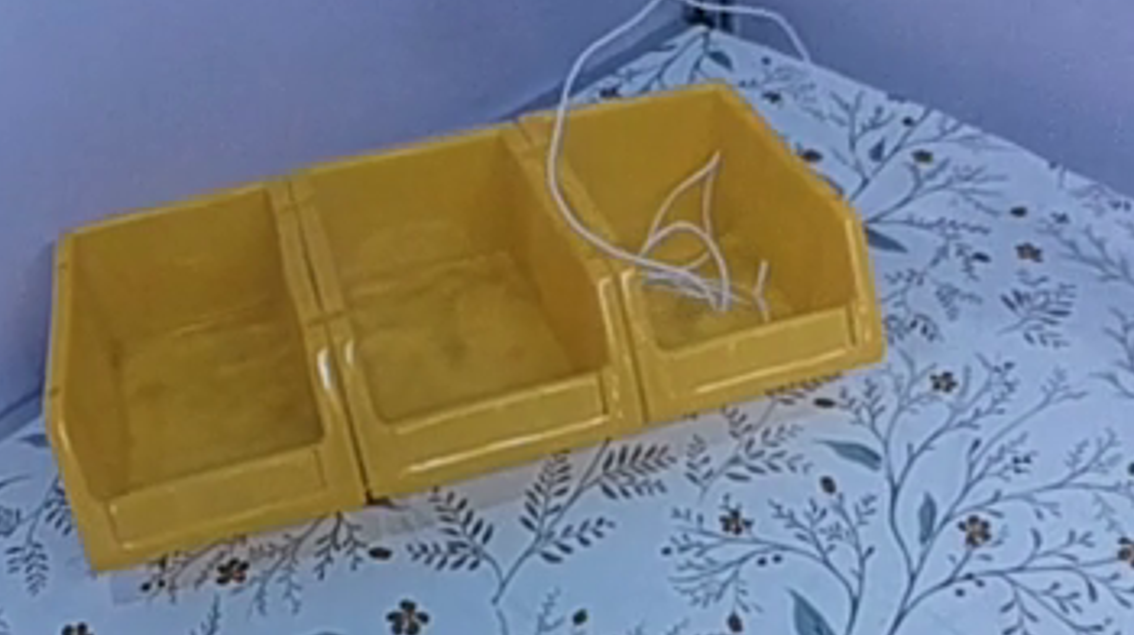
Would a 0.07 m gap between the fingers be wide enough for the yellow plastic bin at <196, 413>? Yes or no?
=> no
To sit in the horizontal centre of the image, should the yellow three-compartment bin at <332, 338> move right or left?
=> right
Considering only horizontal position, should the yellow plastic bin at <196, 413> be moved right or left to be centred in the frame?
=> right
